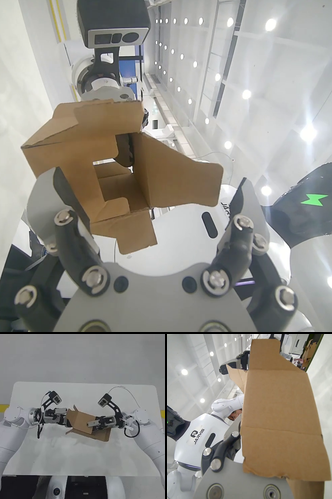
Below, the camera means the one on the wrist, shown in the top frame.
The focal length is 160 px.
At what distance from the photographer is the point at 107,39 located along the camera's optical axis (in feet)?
0.510

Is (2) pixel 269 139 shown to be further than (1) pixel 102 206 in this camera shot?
Yes

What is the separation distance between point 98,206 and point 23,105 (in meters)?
0.460

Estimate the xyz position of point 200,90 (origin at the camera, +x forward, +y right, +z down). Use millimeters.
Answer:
(5517, 1162, -2533)

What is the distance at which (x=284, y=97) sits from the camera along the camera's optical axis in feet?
11.370

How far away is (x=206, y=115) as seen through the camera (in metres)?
5.561

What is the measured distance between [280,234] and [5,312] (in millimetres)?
970

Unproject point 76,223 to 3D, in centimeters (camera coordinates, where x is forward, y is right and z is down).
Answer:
(7.4, -4.4, 2.8)

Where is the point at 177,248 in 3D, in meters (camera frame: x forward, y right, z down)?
(0.391, 0.029, 0.206)

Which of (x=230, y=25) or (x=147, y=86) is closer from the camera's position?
(x=230, y=25)

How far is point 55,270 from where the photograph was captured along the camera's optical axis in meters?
0.068

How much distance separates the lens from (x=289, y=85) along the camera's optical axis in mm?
3328

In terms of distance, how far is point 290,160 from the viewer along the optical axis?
3.590m

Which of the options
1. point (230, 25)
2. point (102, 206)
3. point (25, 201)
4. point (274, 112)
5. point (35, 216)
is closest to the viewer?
point (35, 216)

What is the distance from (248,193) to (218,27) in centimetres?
600.9

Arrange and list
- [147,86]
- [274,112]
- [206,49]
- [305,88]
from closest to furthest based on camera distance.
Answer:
[305,88]
[274,112]
[206,49]
[147,86]

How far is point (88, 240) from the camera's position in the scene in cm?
7.4

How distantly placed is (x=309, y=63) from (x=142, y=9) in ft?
13.965

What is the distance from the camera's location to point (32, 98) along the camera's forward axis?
17.37 inches

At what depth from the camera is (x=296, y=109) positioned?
330.2 centimetres

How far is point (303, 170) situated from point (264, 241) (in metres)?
4.400

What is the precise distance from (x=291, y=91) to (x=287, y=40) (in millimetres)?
1004
